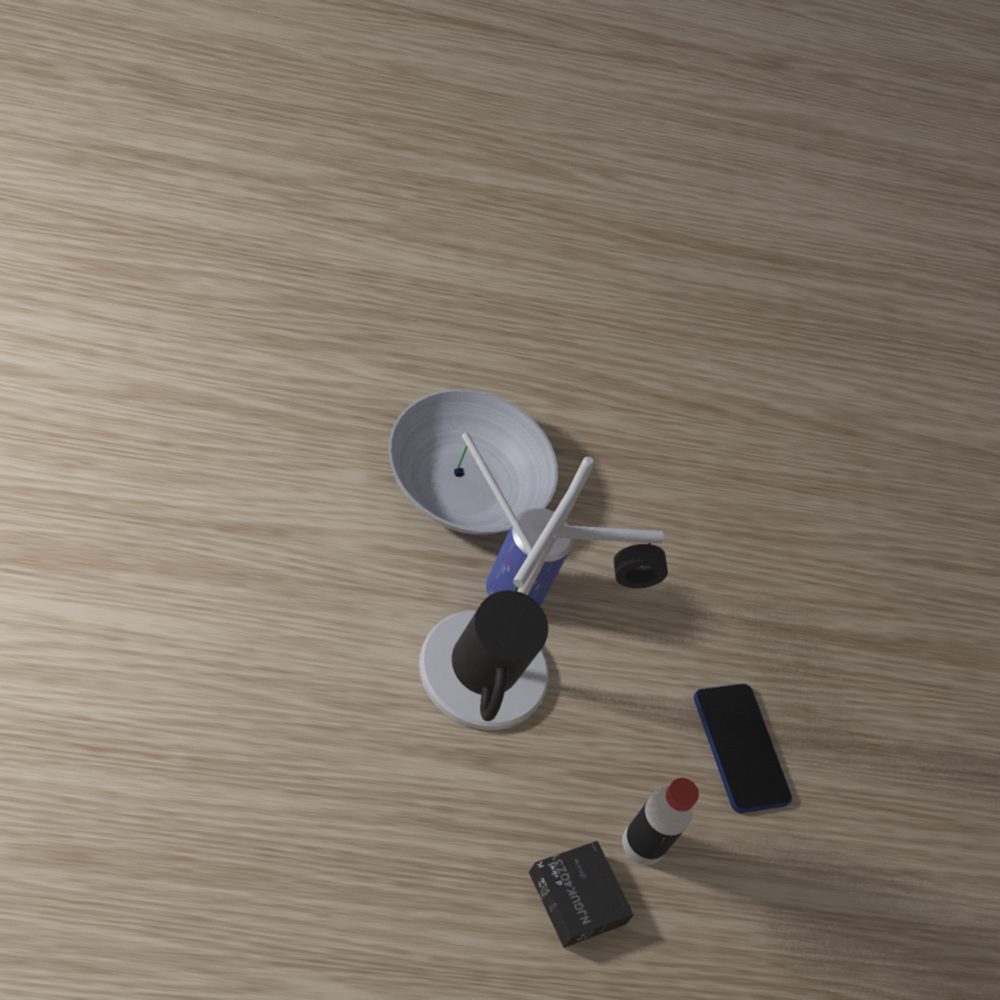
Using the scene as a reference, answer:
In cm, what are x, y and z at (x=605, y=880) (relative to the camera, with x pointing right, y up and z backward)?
(10.4, -37.5, -175.4)

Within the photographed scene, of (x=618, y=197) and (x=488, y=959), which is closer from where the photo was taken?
(x=488, y=959)

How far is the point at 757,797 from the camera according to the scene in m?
1.874

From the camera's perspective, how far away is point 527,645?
60.63 inches

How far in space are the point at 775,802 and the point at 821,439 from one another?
517 millimetres

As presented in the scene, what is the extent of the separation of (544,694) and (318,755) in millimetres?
252

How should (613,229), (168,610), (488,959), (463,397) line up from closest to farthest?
(488,959) → (168,610) → (463,397) → (613,229)

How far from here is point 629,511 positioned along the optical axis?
6.744 feet

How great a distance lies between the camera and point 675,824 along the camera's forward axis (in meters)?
1.732

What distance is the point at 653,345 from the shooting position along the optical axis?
2.212 meters

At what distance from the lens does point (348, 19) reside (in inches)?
94.77

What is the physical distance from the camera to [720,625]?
1997 millimetres

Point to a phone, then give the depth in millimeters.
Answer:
(742, 748), 1903 millimeters

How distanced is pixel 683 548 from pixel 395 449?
35.3cm

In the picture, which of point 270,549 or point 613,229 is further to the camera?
point 613,229

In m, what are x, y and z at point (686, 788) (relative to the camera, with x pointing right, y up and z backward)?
(0.180, -0.279, -1.721)

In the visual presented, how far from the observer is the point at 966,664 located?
6.740 feet

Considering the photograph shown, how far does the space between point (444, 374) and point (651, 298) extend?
12.59 inches
